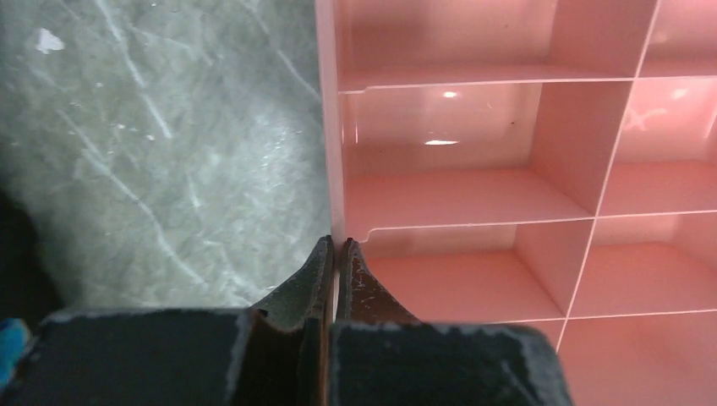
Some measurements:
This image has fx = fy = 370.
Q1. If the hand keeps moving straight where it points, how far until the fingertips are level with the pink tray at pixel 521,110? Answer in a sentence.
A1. The pink tray at pixel 521,110 lies ahead of the gripper tips, along the gripper axis, by 87 millimetres.

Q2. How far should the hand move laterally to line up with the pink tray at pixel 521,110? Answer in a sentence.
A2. With respect to the gripper tips, the lateral displacement of the pink tray at pixel 521,110 is 95 millimetres right.

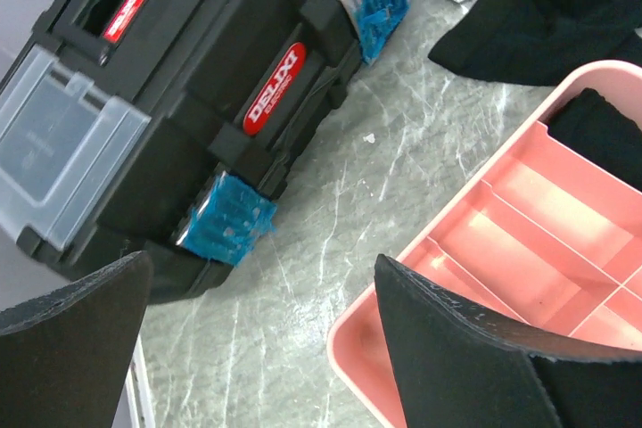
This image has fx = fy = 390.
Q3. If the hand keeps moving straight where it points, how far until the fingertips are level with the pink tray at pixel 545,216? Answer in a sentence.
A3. The pink tray at pixel 545,216 lies ahead of the gripper tips, along the gripper axis, by 136 millimetres.

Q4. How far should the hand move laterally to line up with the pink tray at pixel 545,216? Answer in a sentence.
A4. With respect to the gripper tips, the lateral displacement of the pink tray at pixel 545,216 is 243 millimetres right.

